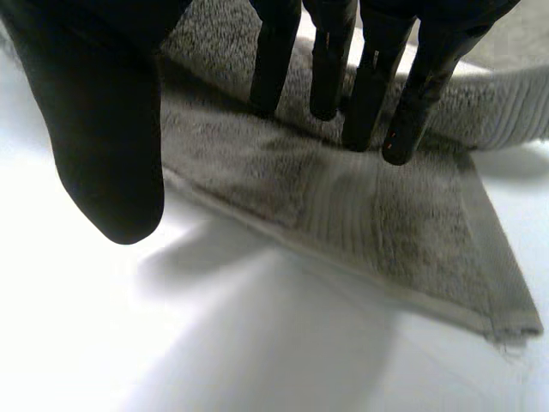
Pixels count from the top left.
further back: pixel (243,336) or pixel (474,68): Pixel (474,68)
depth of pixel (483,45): 512 mm
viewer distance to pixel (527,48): 481 mm
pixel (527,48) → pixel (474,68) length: 66 mm
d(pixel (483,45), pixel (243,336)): 566 mm
